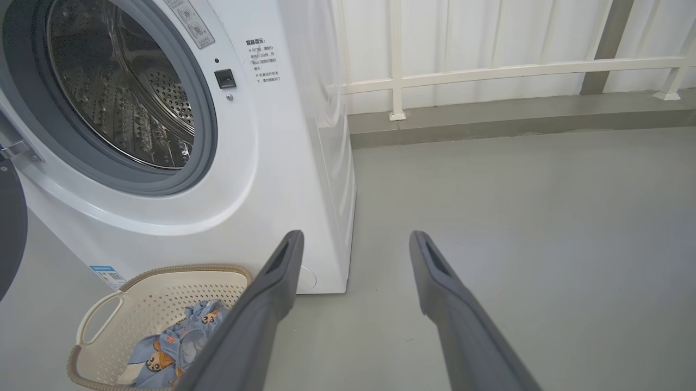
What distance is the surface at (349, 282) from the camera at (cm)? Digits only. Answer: 60.9
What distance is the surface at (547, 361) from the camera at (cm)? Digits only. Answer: 42.7
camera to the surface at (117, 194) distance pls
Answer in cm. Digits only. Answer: 46.9
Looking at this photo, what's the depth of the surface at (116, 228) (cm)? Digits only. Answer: 49.6
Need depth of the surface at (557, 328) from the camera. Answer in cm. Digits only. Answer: 46.6
